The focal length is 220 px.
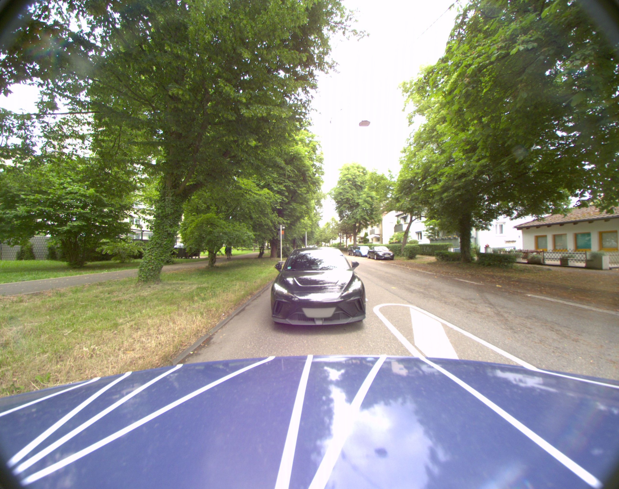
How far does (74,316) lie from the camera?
4430 mm

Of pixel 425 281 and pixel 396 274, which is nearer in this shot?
pixel 425 281

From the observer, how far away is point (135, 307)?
504cm

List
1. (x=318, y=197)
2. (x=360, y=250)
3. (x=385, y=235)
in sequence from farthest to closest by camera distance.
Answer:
(x=318, y=197), (x=385, y=235), (x=360, y=250)

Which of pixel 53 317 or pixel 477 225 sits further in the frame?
pixel 477 225

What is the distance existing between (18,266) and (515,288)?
26.4 metres

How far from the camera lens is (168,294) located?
640cm

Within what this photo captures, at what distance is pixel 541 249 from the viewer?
52.8 ft

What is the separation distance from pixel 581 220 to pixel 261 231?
805 inches

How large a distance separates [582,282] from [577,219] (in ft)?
29.8

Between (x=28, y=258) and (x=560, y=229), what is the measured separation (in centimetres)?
3819

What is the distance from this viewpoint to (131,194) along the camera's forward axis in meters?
7.55

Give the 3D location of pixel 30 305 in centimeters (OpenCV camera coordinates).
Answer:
(-717, 148, 556)

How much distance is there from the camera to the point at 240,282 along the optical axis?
28.2ft

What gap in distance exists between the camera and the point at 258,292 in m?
7.46

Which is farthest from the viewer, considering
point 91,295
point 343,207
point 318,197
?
point 318,197

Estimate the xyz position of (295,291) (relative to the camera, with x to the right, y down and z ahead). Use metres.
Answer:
(-0.28, 0.82, 4.03)

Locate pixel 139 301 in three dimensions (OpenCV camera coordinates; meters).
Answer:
(-4.40, 1.39, 5.58)

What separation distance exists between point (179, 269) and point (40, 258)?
45.4ft

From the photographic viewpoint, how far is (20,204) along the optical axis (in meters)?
11.1

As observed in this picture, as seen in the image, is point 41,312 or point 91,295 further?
point 91,295

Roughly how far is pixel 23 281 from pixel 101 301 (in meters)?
5.70

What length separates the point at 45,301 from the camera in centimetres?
590
